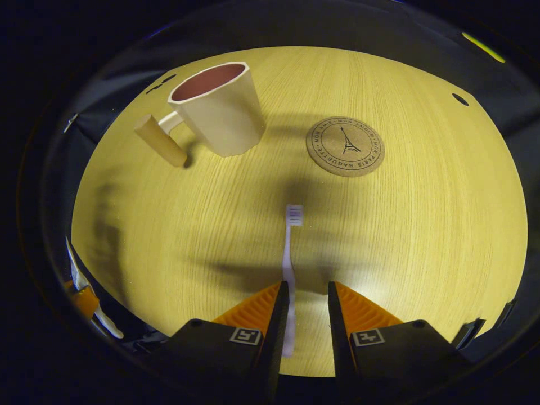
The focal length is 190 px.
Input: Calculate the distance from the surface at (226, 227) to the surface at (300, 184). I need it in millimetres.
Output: 89 mm
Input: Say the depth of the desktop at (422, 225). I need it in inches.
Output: 5.3 in
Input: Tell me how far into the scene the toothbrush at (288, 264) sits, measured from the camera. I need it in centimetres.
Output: 15.5 cm
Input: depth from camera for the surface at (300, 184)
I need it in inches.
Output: 7.0 in
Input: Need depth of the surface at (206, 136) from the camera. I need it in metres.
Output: 0.163 m
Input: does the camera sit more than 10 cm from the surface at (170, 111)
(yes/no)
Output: Yes
